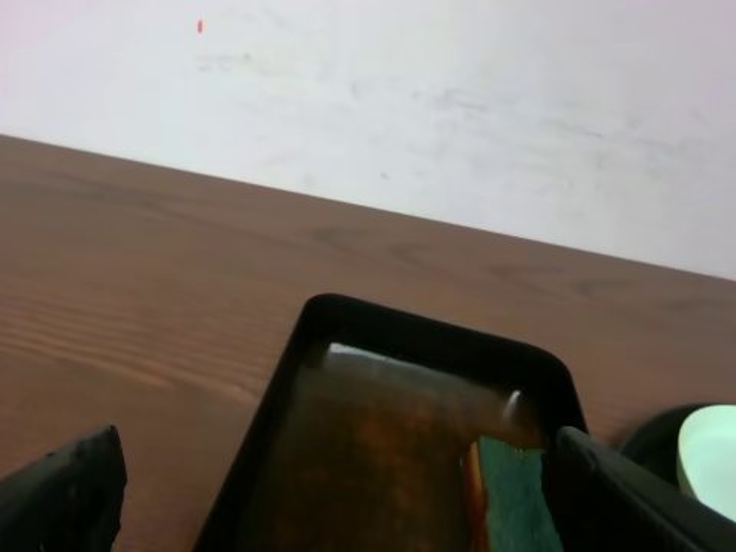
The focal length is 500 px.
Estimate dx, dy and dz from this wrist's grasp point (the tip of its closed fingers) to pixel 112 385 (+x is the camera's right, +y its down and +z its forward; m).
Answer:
(-0.152, 0.035, 0.205)

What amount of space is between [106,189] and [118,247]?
128mm

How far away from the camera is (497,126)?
56.5 centimetres

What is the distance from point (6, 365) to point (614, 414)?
42.1cm

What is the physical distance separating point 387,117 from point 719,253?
44.7 centimetres

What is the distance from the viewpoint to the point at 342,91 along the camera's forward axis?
1.796 ft

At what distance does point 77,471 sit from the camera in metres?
0.077

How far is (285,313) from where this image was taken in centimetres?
40.2

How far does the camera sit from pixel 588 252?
639 millimetres

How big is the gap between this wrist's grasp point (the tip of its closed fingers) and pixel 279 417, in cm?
22.1

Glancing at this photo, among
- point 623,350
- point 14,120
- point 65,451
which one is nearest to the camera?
point 65,451

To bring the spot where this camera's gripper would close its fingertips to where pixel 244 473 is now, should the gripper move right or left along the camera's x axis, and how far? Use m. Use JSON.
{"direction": "left", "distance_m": 0.059}

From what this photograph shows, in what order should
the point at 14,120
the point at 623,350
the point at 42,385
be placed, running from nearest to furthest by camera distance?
1. the point at 42,385
2. the point at 623,350
3. the point at 14,120

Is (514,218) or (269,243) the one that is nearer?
(269,243)

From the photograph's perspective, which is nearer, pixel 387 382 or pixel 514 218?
pixel 387 382

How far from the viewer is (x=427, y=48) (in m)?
0.524

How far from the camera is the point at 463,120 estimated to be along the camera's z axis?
56.1cm

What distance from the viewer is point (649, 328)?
1.667 ft

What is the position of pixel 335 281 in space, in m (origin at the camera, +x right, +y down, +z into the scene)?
(-0.031, 0.005, 0.458)

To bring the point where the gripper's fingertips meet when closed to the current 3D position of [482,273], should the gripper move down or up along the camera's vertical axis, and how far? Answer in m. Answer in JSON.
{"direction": "up", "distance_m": 0.036}

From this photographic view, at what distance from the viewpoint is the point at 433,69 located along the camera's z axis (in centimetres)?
53.5

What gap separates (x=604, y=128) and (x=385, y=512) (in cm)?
48.5

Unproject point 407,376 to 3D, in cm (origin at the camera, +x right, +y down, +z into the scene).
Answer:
(2.8, 7.3, 36.5)

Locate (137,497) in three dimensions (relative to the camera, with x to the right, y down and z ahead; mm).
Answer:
(-117, 112, 243)

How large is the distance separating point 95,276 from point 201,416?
17.4cm

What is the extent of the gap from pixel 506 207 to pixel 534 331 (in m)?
0.207

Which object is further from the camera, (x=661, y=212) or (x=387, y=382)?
(x=661, y=212)
